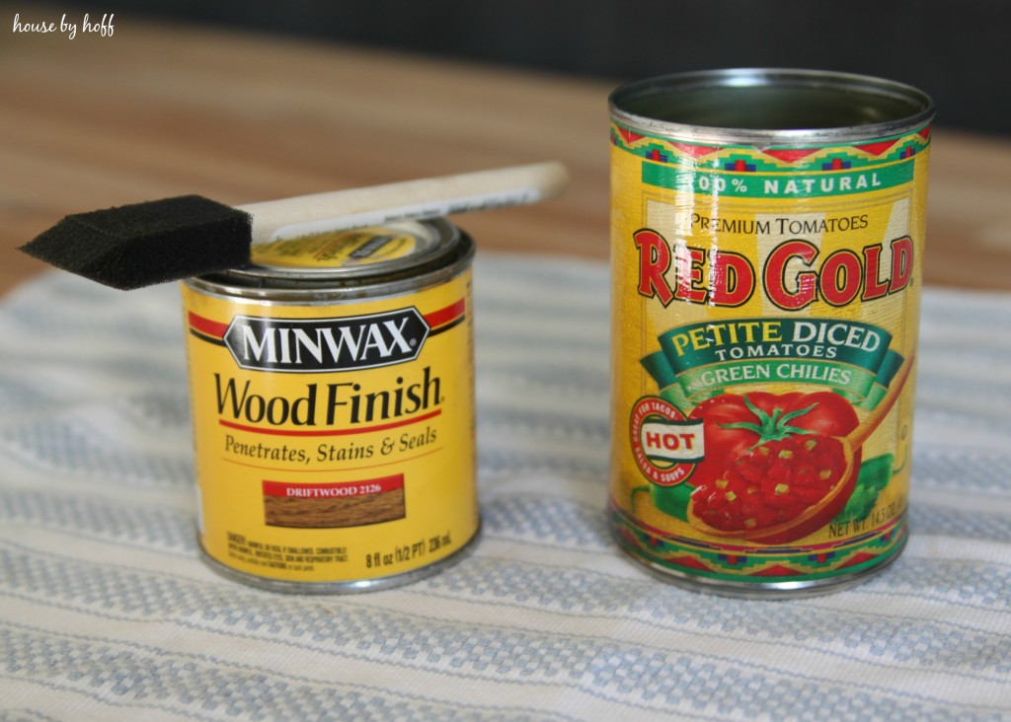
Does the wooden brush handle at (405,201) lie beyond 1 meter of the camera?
No

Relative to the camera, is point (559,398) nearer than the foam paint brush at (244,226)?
No

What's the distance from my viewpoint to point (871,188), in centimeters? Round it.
48

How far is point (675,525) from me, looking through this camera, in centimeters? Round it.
51

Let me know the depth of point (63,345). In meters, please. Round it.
0.68

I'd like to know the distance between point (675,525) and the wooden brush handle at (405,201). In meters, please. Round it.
0.10

